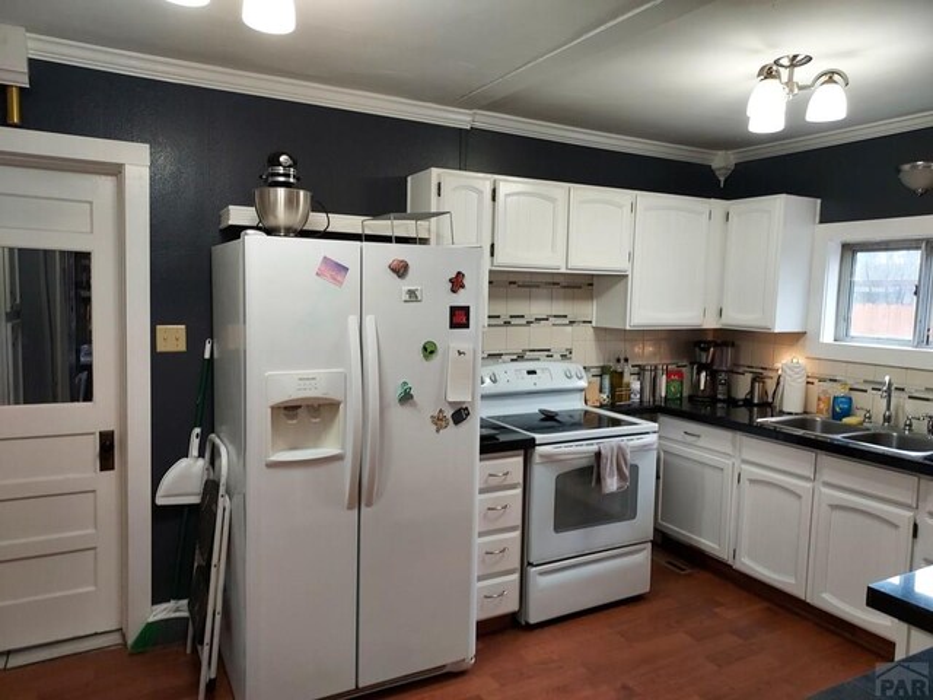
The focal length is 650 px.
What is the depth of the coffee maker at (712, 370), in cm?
398.0
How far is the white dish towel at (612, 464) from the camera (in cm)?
295.3
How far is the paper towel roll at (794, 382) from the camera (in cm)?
354.1
